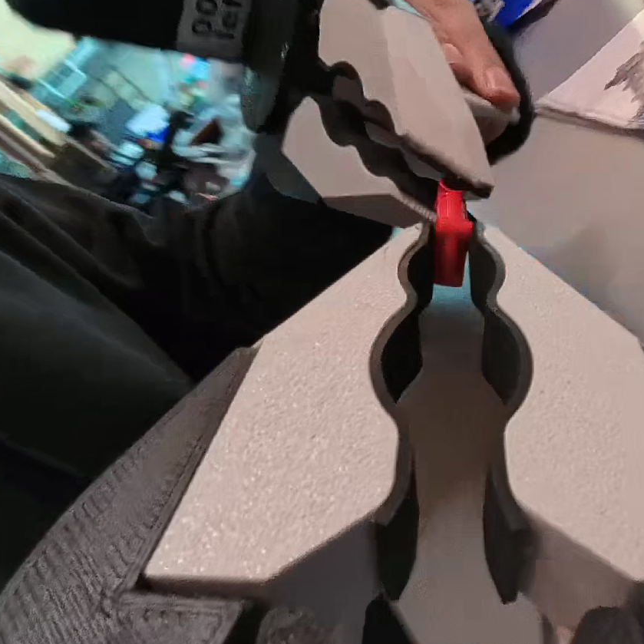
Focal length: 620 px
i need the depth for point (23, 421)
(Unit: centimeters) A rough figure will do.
27 cm.
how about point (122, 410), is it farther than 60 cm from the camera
No.
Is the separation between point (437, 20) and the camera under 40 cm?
Yes.
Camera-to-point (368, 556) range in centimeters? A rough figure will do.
7 cm.
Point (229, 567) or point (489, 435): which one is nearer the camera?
Point (229, 567).
